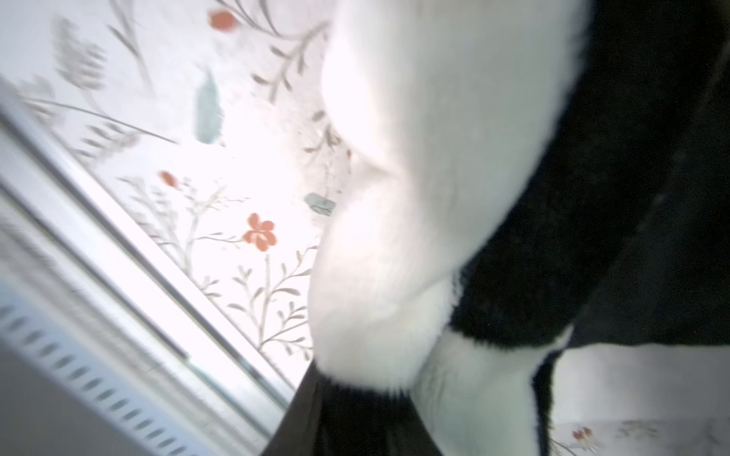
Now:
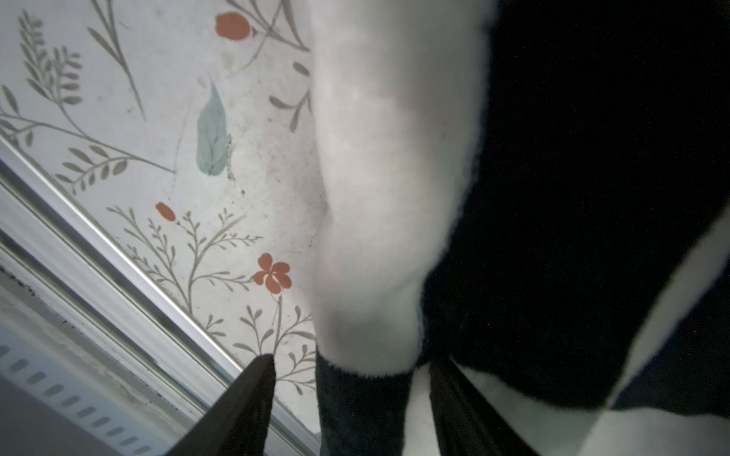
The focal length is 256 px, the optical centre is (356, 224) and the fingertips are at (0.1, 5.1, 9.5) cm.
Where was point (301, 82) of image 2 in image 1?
[277, 62]
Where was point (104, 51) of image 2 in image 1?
[121, 44]
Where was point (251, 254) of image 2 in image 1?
[241, 214]
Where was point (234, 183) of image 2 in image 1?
[225, 150]
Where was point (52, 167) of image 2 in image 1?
[75, 144]
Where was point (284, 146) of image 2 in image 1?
[266, 116]
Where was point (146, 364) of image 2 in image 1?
[149, 330]
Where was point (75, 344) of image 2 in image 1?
[85, 312]
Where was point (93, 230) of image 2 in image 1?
[107, 200]
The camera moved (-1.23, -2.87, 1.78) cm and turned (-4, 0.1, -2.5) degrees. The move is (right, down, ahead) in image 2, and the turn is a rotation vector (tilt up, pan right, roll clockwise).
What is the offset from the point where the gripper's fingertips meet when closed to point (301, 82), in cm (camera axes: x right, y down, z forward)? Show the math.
In image 1: (277, 62)
Lens distortion: small, but non-square pixels can throw off triangulation
Estimated depth ≈ 8.7 cm
Right of the camera ≈ -1.9 cm
Down from the camera ≈ -4.5 cm
From the fingertips = (right, down, depth) − fingertips = (-1.9, -4.5, 8.7) − (0.1, 5.1, 9.5) = (-2.0, -9.6, -0.8) cm
Between the fingers? no
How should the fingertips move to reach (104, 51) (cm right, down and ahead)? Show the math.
In image 1: (121, 44)
Lens distortion: small, but non-square pixels can throw off triangulation
Estimated depth ≈ 8.5 cm
Right of the camera ≈ -8.4 cm
Down from the camera ≈ -5.4 cm
From the fingertips = (right, down, depth) − fingertips = (-8.4, -5.4, 8.5) − (0.1, 5.1, 9.5) = (-8.5, -10.5, -1.0) cm
Between the fingers? no
